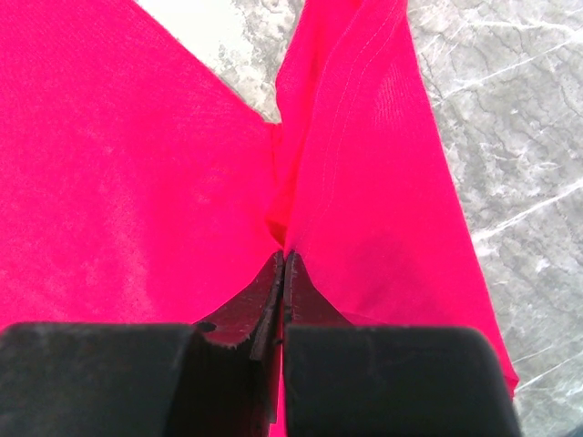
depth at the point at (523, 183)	18.4cm.
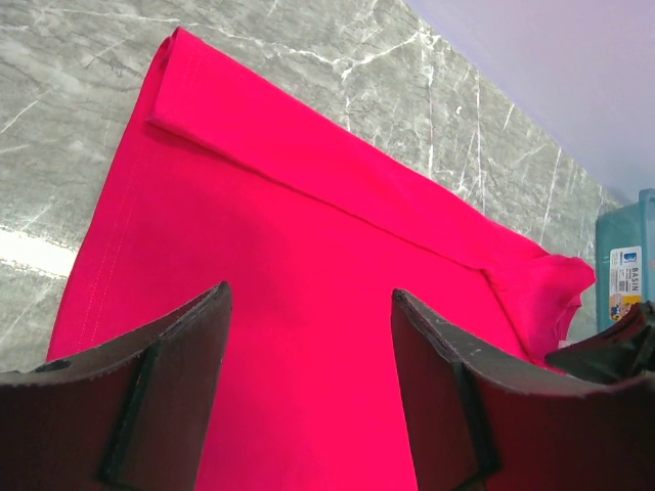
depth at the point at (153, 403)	8.5cm.
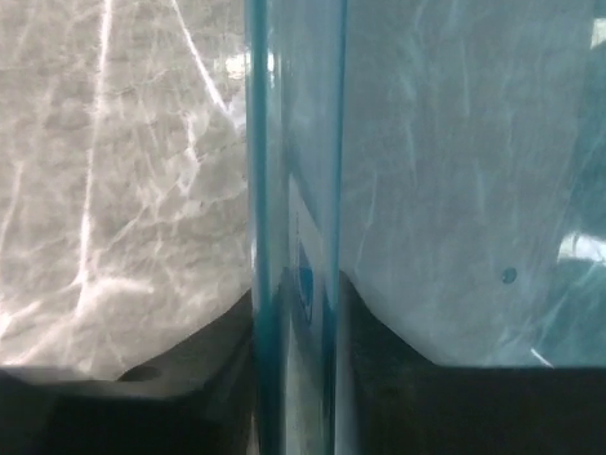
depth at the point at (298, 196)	17.1cm.
